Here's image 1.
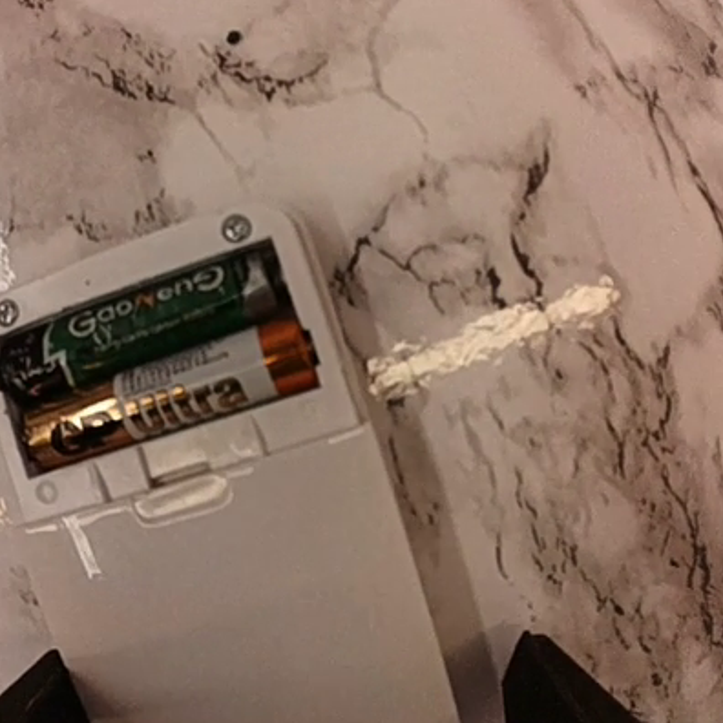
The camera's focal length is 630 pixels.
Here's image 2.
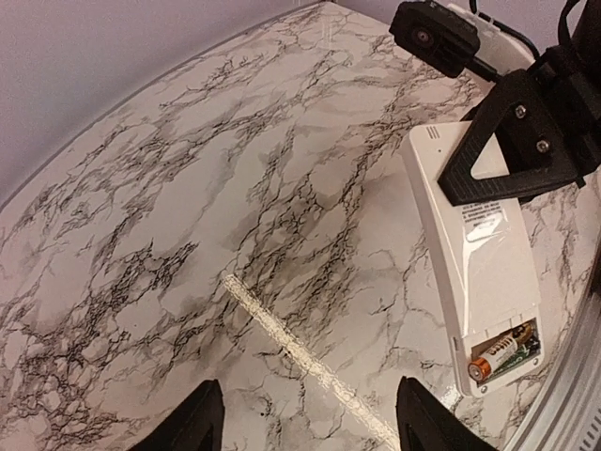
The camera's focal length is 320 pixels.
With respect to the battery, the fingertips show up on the left side of the frame.
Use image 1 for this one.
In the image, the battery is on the left.
